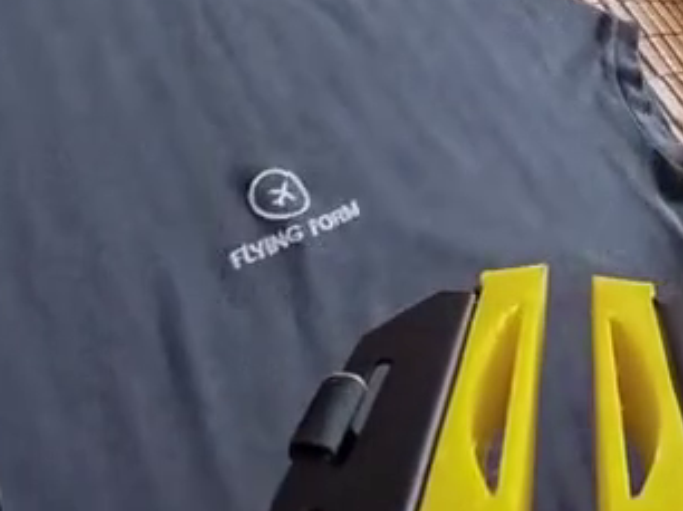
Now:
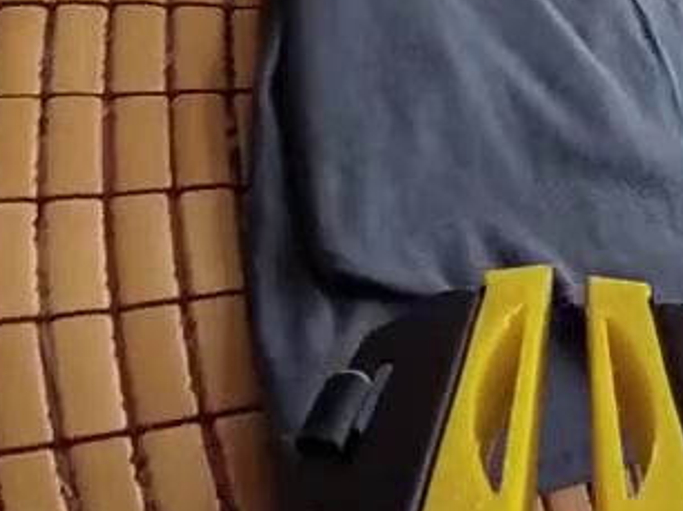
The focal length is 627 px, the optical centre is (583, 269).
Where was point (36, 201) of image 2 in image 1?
out of view
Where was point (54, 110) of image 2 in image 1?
out of view
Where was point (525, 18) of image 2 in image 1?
out of view
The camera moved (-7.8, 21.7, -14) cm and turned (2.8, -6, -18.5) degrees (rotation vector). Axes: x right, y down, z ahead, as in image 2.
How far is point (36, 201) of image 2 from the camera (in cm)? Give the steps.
Match in image 1: out of view, so can't triangulate
Depth by eye: about 15.7 cm
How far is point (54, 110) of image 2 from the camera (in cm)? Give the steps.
Match in image 1: out of view, so can't triangulate
Depth by eye: about 16.7 cm
